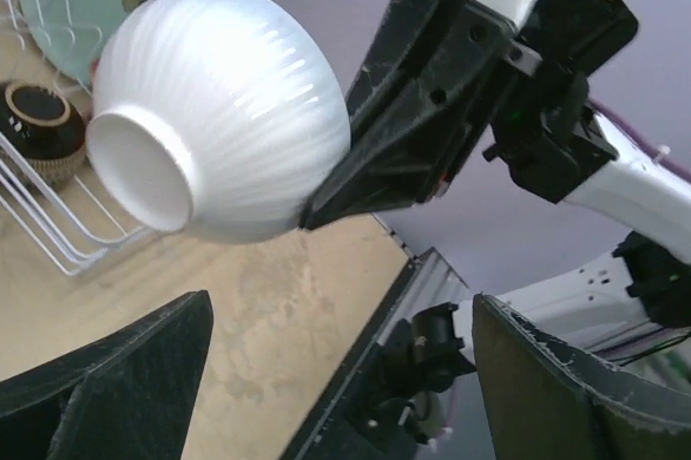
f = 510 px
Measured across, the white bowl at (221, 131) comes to 10 cm.
